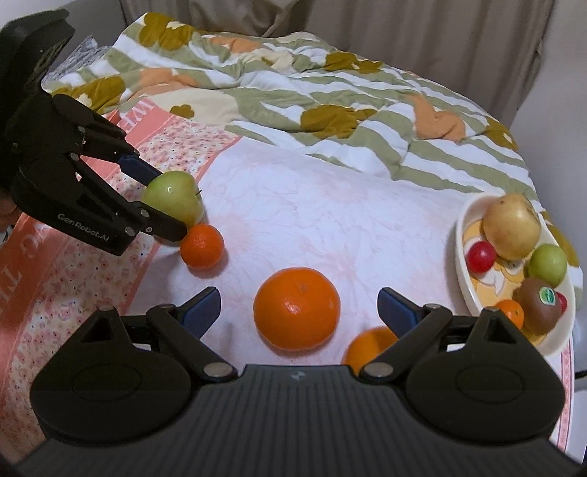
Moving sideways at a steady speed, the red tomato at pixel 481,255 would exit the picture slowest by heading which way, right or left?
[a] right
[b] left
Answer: [b]
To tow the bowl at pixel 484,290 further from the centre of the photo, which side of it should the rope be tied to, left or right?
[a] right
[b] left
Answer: [a]
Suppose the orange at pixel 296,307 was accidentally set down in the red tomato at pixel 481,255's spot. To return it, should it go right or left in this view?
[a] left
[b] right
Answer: [a]
